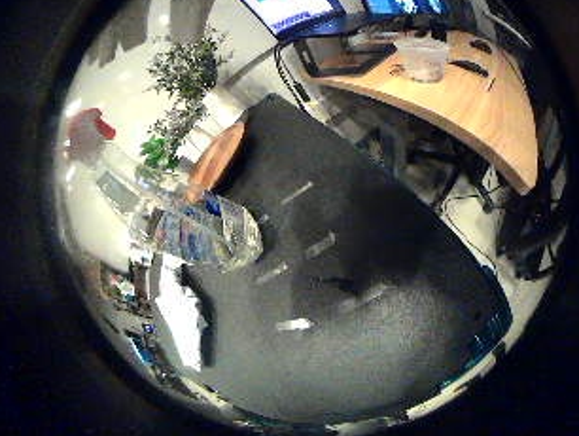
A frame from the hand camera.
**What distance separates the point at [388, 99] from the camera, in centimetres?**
15.8 centimetres

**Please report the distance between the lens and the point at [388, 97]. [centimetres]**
15.4 centimetres

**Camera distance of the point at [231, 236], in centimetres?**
15.1 centimetres

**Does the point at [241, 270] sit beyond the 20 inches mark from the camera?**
no

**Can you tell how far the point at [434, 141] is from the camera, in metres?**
0.561 metres

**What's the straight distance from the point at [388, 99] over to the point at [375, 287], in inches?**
11.9 inches

